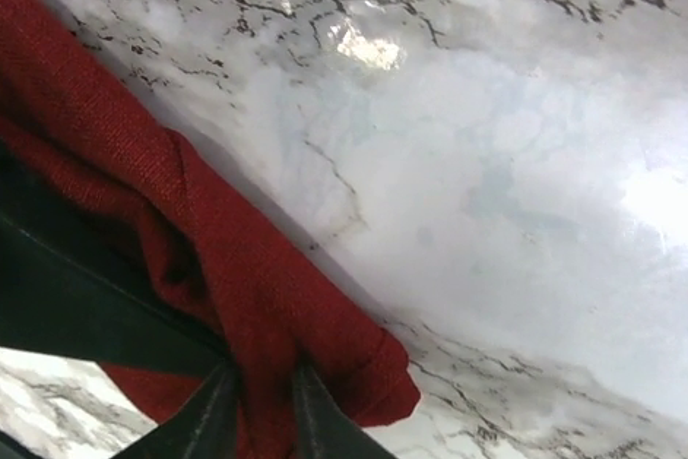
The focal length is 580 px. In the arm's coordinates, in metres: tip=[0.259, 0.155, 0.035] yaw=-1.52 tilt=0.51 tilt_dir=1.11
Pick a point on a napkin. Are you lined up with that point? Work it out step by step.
Napkin: pixel (256, 287)
Spot straight below the gripper: (264, 380)
Gap right in the image ≈ -0.004 m
Gap up in the image ≈ 0.025 m
Image right, in the arm's axes = (cos(yaw), sin(yaw)) = (cos(-1.52), sin(-1.52)) = (0.051, -0.999)
Image up, in the arm's axes = (-sin(yaw), cos(yaw)) = (0.999, 0.051)
Move = gap right * image right + gap up * image up = -0.004 * (0.051, -0.999) + 0.025 * (0.999, 0.051) = (0.025, 0.005) m
Goal = tip + move = (0.259, 0.155) + (0.025, 0.005) = (0.284, 0.160) m
Length of the move = sqrt(0.025^2 + 0.005^2) = 0.025 m
Lined up (within 0.02 m)? 0.025 >= 0.02, so no
